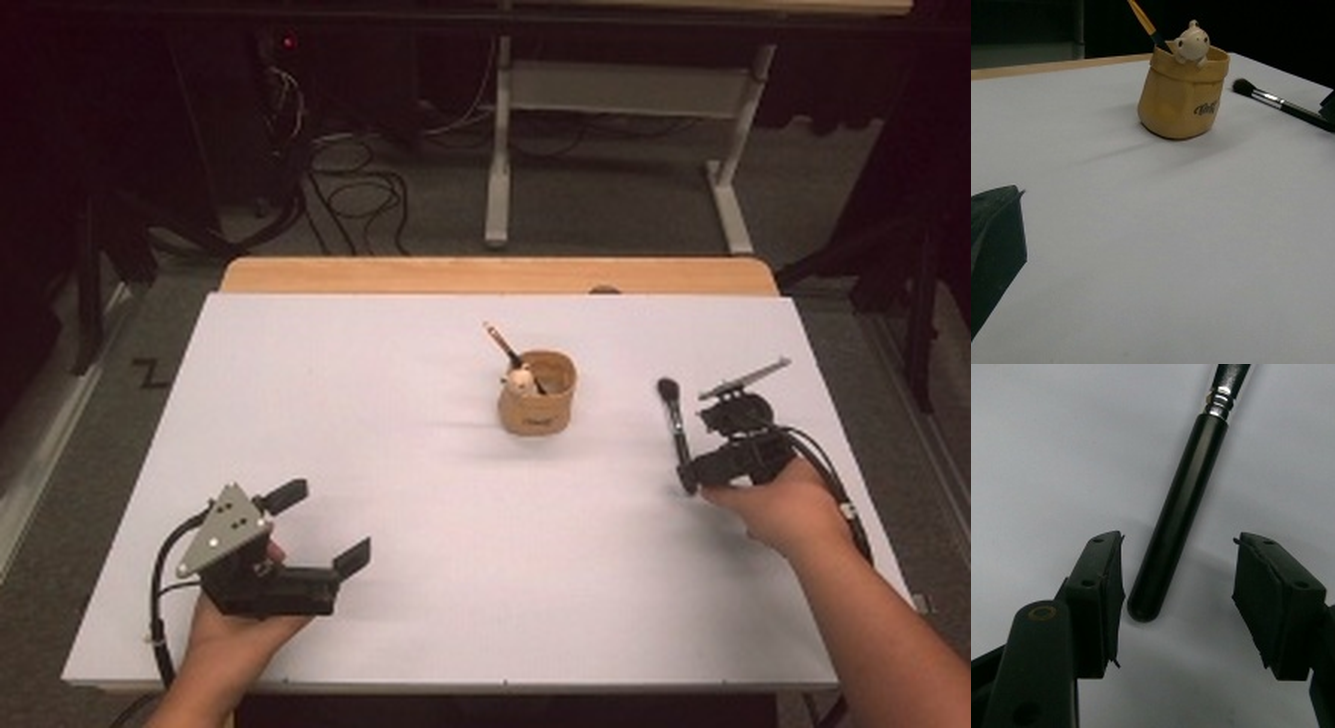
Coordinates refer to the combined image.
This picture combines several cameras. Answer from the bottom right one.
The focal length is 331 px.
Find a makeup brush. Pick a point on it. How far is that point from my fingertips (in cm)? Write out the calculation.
Where the fingertips would meet: pixel (1177, 564), depth ≈ 11.2 cm
Makeup brush: pixel (1174, 527), depth ≈ 11.2 cm
Forward = object depth - fingertip depth = 11.2 - 11.2 = 0.0 cm
Right of the fingertips ≈ -0.1 cm
Down from the fingertips ≈ -1.3 cm
Total distance = √(forward² + right² + down²) = √(0.0² + (-0.1)² + (-1.3)²) = 1.3 cm
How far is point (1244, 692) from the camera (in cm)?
11.5
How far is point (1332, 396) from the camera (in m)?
0.123
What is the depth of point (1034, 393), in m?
0.130
